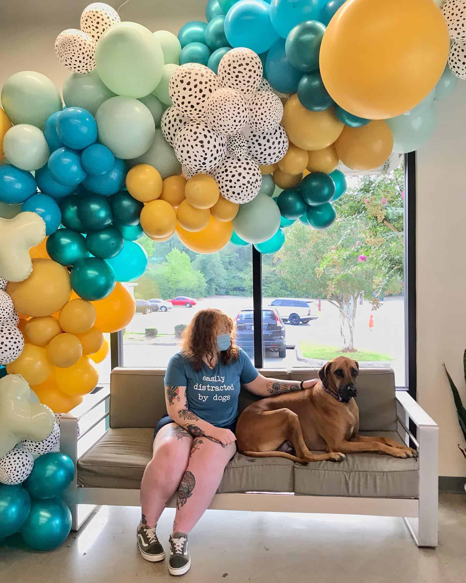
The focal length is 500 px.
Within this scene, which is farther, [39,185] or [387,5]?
[39,185]

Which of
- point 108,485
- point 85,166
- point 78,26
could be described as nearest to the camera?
point 85,166

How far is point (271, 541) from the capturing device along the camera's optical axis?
103 inches

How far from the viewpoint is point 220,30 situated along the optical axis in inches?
88.0

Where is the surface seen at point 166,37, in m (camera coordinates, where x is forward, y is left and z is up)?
(2.32, 0.31, 1.17)

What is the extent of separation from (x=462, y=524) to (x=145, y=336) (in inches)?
88.6

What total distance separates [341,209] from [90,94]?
1.81 metres

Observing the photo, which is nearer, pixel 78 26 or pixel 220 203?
pixel 220 203

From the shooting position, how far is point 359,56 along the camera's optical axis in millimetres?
1744

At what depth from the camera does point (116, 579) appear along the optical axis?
2289 millimetres

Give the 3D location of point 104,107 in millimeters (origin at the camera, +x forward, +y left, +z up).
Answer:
(2162, 553, 794)

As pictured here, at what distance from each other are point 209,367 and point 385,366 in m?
1.26

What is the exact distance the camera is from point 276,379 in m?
3.00

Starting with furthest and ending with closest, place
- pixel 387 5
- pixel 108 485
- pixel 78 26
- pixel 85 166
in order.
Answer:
pixel 78 26 → pixel 108 485 → pixel 85 166 → pixel 387 5

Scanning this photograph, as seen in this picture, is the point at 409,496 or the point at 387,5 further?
the point at 409,496

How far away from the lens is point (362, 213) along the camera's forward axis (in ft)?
11.0

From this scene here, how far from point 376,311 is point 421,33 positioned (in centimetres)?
198

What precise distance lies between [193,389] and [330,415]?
0.74 m

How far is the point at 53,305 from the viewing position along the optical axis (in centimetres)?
231

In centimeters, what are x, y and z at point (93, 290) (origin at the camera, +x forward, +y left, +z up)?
(231, 64, 0)

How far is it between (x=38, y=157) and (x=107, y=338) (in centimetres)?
162

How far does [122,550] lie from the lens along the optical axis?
8.30ft

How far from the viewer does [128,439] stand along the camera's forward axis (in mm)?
2891
